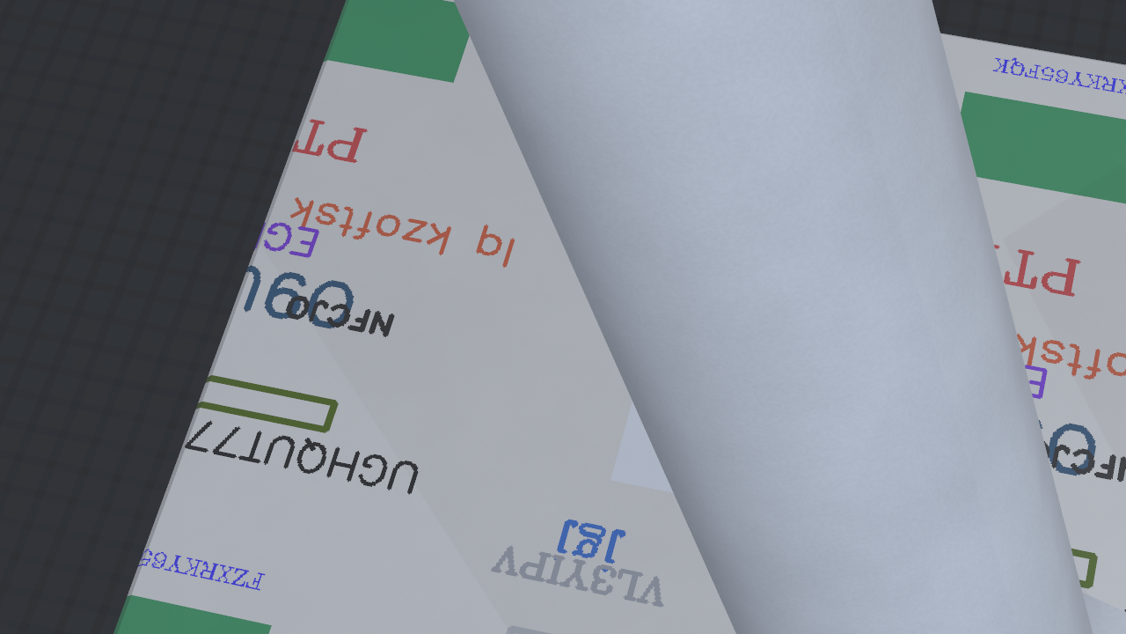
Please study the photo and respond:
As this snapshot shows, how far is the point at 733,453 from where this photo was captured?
1.558 feet

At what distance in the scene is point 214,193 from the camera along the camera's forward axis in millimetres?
2036

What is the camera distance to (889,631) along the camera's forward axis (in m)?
0.52

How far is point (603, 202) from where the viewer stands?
42.5cm

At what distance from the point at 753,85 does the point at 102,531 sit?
1544mm

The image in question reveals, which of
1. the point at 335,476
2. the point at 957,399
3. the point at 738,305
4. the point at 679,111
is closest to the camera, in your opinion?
the point at 679,111

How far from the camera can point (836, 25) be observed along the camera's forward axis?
15.78 inches

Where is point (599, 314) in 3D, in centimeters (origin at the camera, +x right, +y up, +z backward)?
(0.6, 0.0, -46.5)

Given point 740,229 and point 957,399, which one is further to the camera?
point 957,399

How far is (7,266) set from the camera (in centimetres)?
201.1

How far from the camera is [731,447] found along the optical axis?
18.63 inches

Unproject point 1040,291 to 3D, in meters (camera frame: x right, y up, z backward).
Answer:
(0.171, 0.009, -0.970)

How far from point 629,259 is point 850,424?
56mm

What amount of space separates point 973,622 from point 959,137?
111 mm

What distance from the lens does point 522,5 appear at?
0.39m

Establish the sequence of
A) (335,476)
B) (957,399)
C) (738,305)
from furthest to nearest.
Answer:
(335,476) → (957,399) → (738,305)

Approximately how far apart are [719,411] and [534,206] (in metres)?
0.54

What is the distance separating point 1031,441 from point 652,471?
1.408ft

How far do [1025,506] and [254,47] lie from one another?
5.388 ft

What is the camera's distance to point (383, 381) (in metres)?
0.96

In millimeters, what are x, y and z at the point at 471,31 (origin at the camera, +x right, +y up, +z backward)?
(-14, 43, -412)

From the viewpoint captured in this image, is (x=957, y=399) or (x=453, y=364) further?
(x=453, y=364)
